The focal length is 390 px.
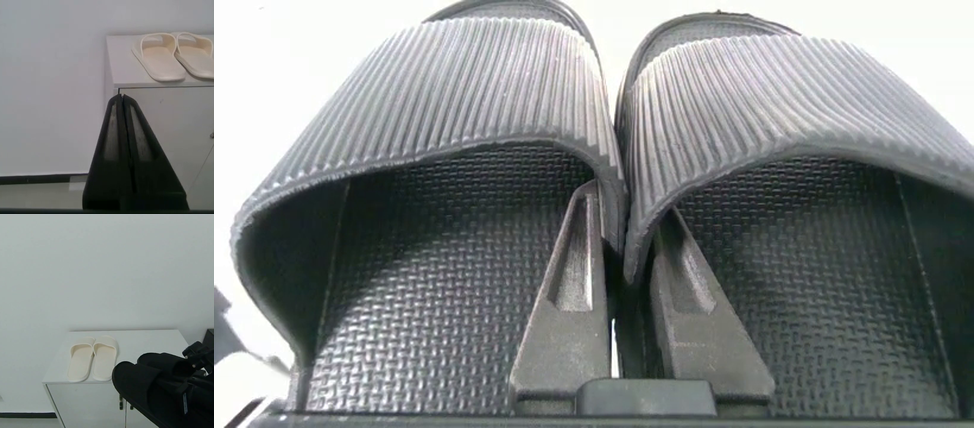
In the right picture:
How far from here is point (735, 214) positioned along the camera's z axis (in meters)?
0.131

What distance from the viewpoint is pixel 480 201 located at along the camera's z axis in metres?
0.136

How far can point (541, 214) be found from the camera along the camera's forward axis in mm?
135

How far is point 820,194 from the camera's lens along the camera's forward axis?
0.134 metres

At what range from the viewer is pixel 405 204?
13.3cm

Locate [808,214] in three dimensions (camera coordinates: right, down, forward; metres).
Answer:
(0.076, 0.000, 0.137)

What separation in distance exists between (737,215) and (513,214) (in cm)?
7.7

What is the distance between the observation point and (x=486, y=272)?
0.122 m

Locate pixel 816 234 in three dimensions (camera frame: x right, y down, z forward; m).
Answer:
(0.077, 0.008, 0.134)

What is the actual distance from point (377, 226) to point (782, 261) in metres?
0.133

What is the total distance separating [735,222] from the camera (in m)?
0.131

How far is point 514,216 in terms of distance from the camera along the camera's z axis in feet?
0.443

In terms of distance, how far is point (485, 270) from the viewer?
123 mm

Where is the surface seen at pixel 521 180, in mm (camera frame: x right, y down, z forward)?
(-25, -11, 135)
